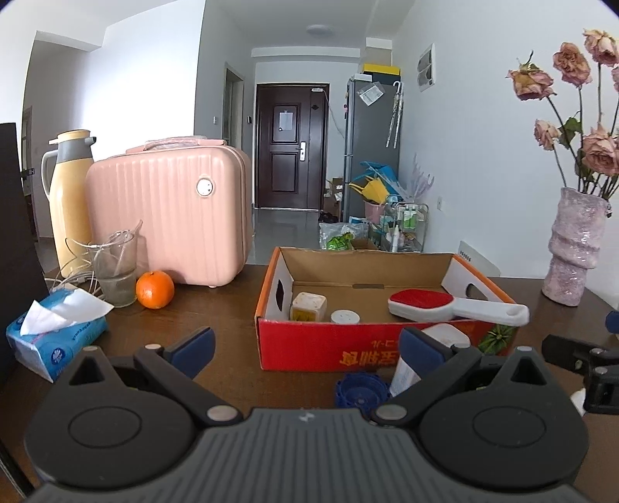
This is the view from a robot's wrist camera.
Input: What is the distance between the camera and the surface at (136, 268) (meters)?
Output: Approx. 0.415 m.
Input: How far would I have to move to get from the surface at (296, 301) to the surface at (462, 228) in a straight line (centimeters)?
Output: Approx. 131.4 cm.
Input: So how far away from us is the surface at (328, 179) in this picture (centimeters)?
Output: Approx. 443.3 cm.
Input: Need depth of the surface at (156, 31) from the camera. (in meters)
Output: Approx. 1.897 m.
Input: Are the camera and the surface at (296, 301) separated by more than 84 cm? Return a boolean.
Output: False
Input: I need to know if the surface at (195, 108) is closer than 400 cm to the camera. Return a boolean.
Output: True
